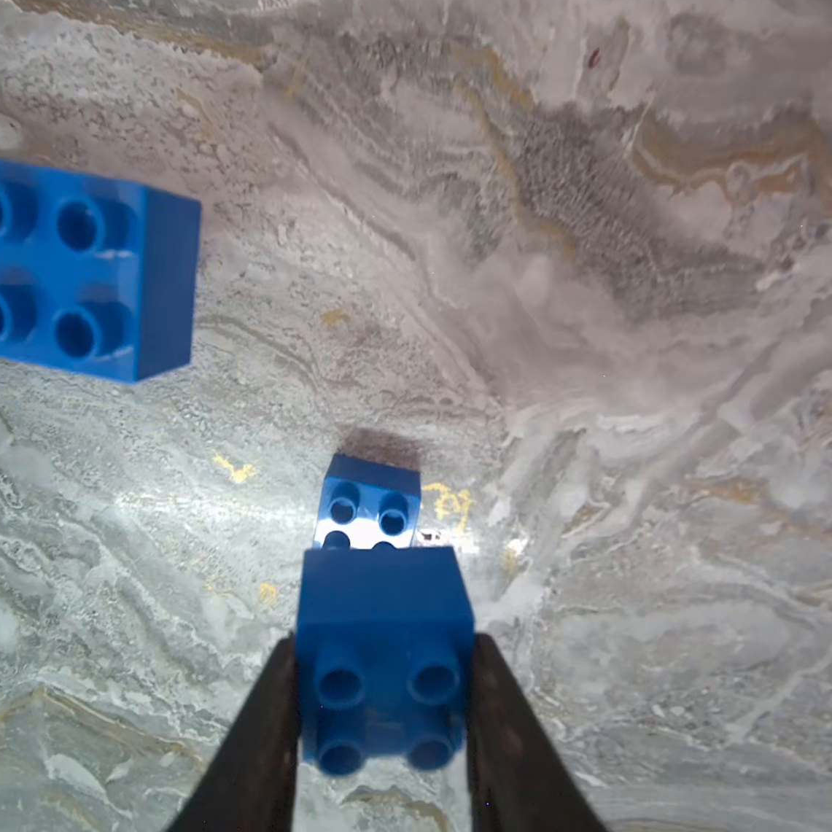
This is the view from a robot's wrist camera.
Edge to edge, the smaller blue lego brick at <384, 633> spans 30 mm.
